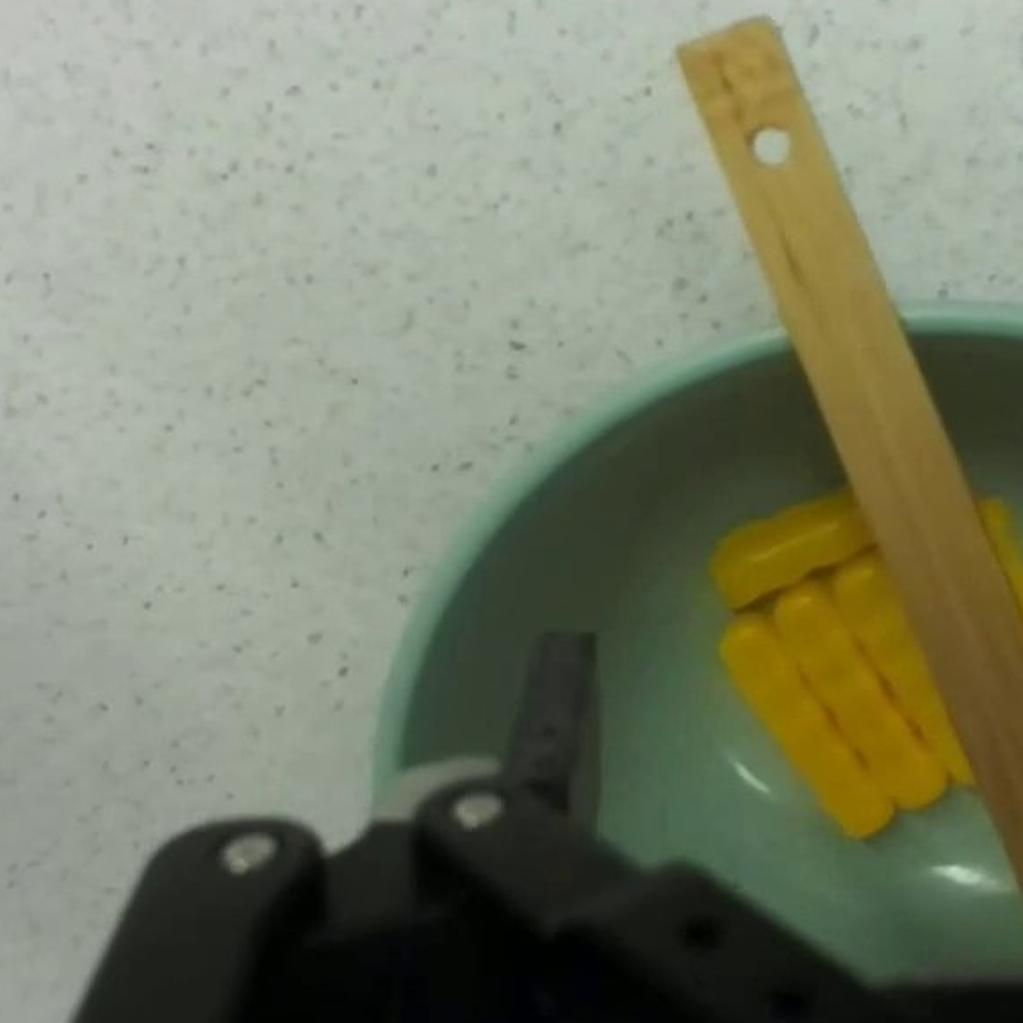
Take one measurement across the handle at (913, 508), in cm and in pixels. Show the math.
Physical size ≈ 1.2 cm
Edges: (871, 526), (966, 486)
Size in the image = sqrt((966 - 871)^2 + (526 - 486)^2) = 103 px
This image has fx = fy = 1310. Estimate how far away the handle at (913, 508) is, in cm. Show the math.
Distance from the camera = focal length * physical size / size in the image = 1310 * 1.2 / 103 = 15.3 cm
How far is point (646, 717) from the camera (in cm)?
25.3
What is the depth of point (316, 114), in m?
0.262
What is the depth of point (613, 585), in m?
0.236
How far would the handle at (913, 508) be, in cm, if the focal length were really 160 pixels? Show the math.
Distance from the camera = focal length * physical size / size in the image = 160 * 1.2 / 103 = 1.9 cm
